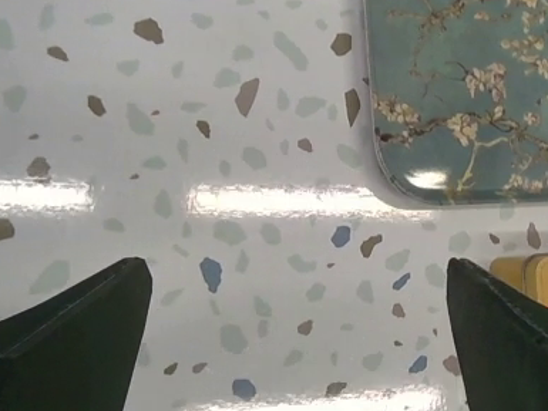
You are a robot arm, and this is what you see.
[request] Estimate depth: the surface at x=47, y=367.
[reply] 3.9 inches
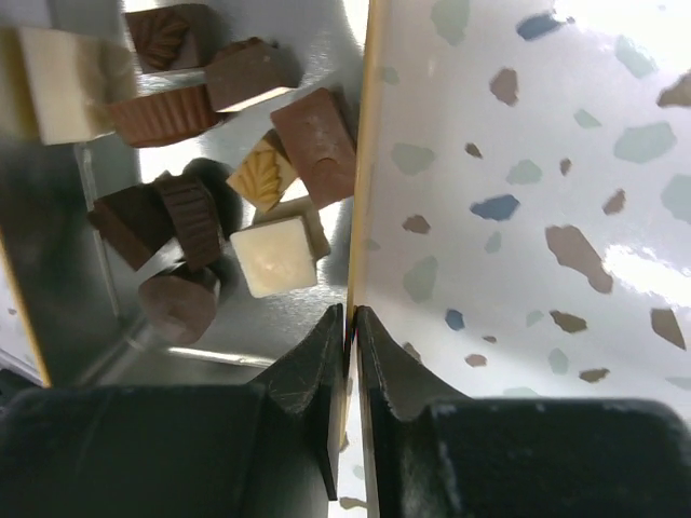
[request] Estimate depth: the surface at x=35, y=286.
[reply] 6.4 inches
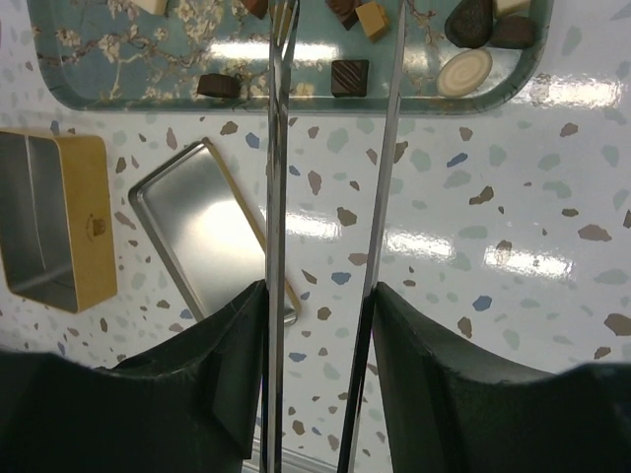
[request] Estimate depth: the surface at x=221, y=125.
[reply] 13.8 inches
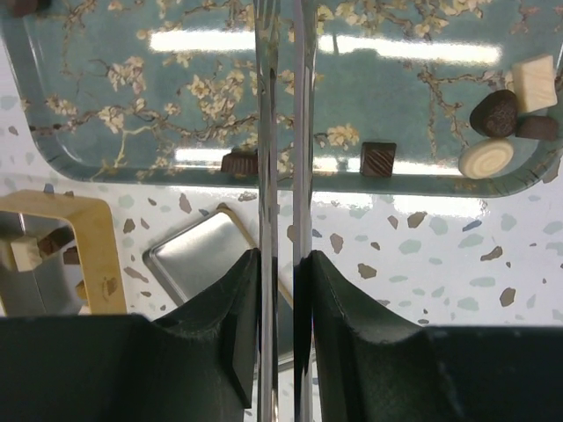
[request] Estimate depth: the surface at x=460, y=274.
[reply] 12.3 inches
